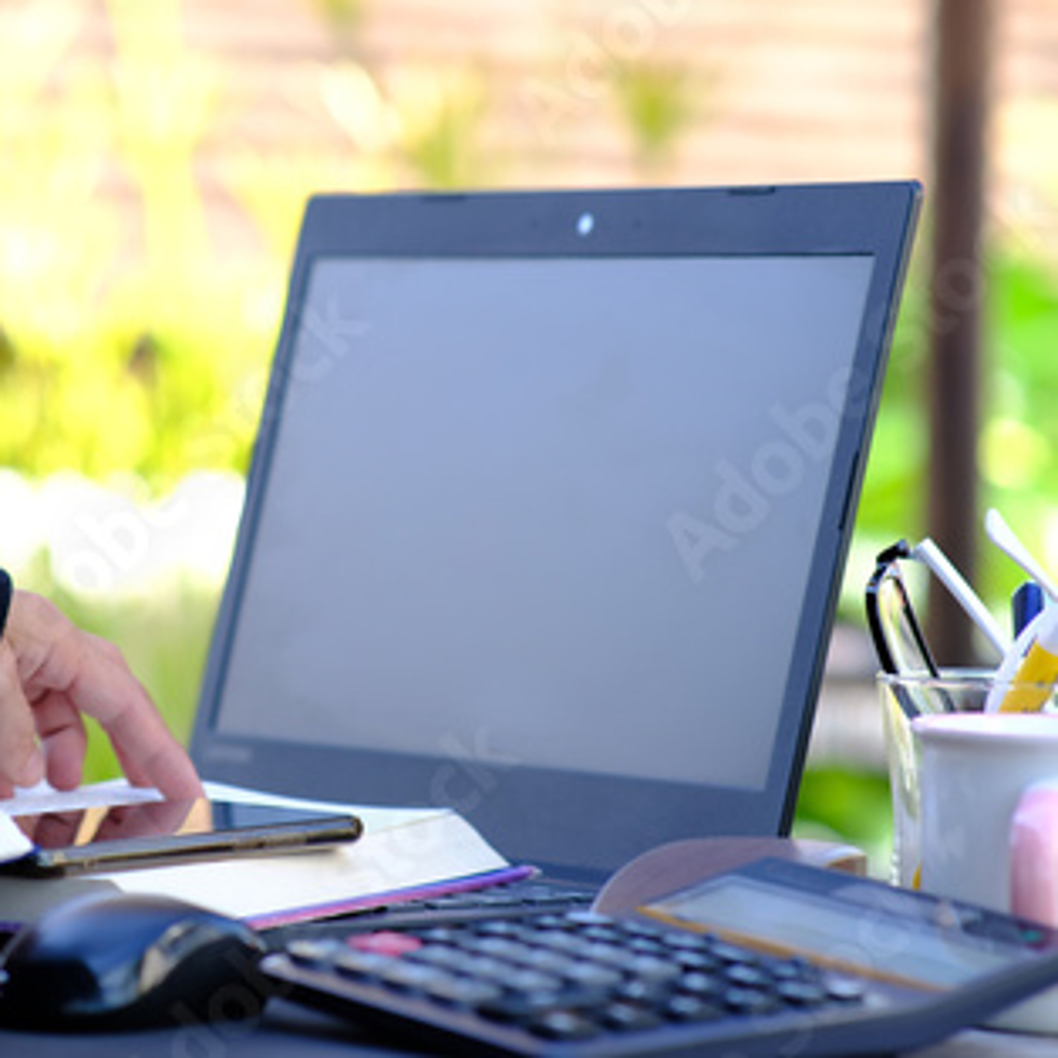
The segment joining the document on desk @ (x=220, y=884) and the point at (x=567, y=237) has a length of 0.40 m.
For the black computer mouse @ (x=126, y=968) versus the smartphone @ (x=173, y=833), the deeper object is the smartphone.
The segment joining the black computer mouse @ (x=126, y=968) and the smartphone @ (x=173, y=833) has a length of 0.17 m.
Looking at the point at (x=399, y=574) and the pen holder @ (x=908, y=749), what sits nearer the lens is the pen holder @ (x=908, y=749).
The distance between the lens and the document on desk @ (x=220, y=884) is 1.21 m.
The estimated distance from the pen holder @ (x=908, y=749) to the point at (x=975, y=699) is 0.03 m.
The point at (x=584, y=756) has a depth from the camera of 1.39 m.
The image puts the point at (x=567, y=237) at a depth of 1.47 m.
